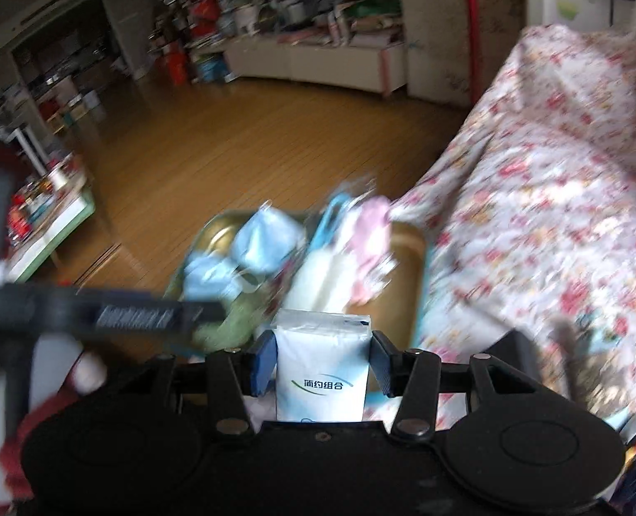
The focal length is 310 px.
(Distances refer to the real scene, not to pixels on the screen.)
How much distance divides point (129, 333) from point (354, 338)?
100 mm

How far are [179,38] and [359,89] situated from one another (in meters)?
2.619

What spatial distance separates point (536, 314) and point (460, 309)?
8.6 cm

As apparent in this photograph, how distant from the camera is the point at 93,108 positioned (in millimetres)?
3539

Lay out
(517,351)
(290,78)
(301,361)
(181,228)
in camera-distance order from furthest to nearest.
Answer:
(290,78) → (181,228) → (517,351) → (301,361)

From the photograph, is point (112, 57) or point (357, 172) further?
point (112, 57)

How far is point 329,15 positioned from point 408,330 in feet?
5.319

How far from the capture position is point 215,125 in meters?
1.656

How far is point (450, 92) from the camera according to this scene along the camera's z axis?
1245mm

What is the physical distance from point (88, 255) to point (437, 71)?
1.856 metres

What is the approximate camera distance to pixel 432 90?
131.8cm

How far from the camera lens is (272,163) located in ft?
4.106

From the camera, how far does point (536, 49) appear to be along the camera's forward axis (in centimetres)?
40.5

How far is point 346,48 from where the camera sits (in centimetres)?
130.6

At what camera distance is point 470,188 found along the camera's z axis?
406 millimetres

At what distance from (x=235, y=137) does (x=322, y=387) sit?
1587mm

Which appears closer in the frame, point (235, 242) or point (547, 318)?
point (547, 318)

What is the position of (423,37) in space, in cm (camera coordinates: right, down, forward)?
(48.6, -104.1, 112.2)

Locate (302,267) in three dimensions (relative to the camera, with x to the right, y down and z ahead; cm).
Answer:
(-1.4, 0.9, 28.8)

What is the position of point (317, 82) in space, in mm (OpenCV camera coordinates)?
(-10, -1051, 1642)

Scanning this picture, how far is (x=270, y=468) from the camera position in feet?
0.148

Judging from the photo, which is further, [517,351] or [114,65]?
[114,65]

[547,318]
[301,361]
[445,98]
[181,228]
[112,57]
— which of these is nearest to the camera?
[301,361]
